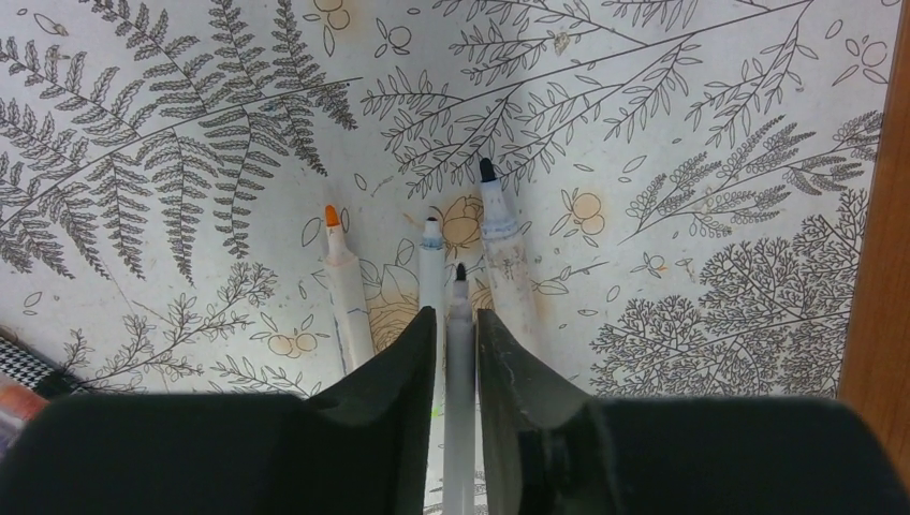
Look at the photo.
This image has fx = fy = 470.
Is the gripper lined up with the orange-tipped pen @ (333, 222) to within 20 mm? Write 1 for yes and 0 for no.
0
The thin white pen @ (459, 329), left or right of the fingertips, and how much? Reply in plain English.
The left/right displacement of the thin white pen @ (459, 329) relative to the tool tip is 1 mm to the right.
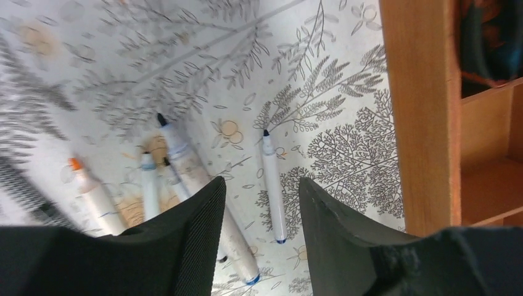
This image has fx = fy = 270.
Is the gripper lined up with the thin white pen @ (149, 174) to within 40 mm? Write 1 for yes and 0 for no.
0
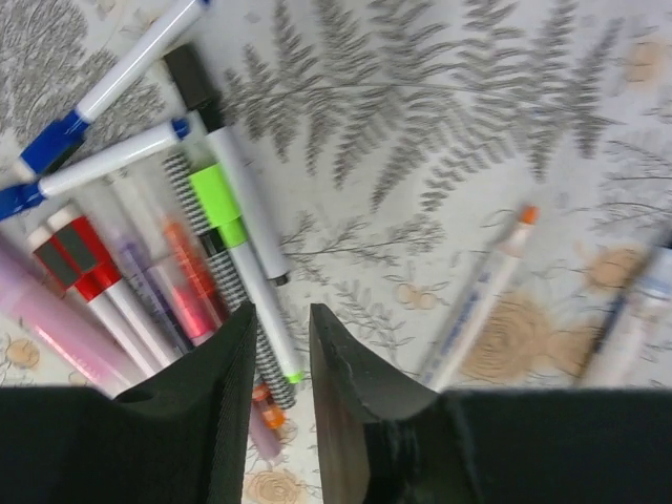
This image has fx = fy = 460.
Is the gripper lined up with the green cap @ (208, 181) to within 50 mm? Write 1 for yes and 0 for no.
1
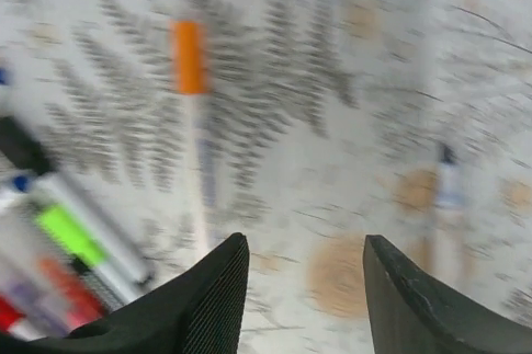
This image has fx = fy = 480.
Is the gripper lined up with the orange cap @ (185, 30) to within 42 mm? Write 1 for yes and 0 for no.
0
